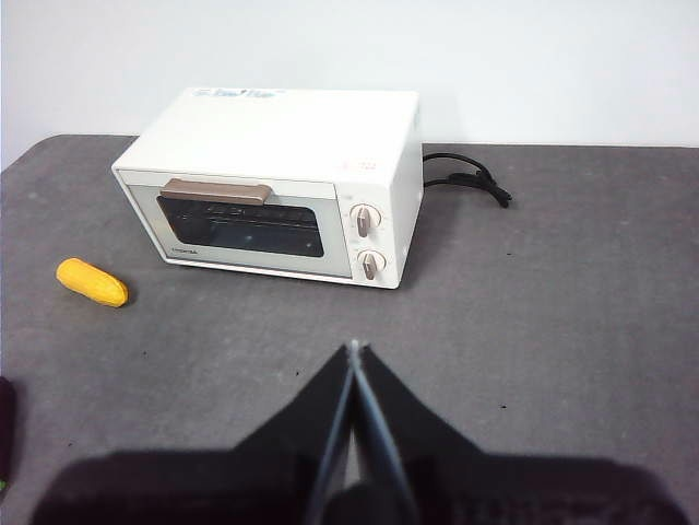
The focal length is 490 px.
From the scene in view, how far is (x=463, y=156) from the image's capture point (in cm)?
85.8

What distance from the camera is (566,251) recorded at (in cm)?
70.8

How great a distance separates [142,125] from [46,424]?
668 millimetres

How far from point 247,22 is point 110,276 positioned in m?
0.477

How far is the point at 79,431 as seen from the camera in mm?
586

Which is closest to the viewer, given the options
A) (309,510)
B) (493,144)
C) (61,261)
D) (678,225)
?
(309,510)

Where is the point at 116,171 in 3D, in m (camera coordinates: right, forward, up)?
(-0.303, 0.620, 0.112)

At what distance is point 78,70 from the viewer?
38.47 inches

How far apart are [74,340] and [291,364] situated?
31.3 centimetres

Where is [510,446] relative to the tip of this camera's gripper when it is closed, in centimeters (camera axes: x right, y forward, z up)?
(16.1, 39.0, -17.1)

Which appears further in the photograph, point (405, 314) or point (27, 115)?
point (27, 115)

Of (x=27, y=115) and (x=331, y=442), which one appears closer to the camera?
(x=331, y=442)

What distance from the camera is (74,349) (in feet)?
2.206

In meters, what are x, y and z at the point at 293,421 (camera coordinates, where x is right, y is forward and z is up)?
(-0.012, 0.088, -0.029)

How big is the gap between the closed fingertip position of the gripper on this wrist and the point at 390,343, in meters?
0.504

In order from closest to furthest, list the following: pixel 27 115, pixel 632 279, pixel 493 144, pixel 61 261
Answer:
pixel 632 279, pixel 61 261, pixel 493 144, pixel 27 115

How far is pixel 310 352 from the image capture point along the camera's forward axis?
63.2 cm

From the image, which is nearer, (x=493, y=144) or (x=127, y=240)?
(x=127, y=240)

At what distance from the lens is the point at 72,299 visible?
2.428ft

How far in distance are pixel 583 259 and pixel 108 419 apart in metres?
0.652

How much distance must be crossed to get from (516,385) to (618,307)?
0.595ft

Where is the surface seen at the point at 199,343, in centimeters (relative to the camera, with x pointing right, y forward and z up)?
(-21.2, 65.8, -11.1)

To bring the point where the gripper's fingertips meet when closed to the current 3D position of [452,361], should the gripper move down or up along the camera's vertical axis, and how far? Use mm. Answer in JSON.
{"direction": "down", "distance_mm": 97}

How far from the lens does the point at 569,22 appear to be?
2.437 ft

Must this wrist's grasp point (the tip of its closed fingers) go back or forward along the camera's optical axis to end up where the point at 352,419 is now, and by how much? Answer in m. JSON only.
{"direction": "back", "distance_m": 0.018}

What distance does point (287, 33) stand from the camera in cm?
84.5

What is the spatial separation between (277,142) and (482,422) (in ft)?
1.334
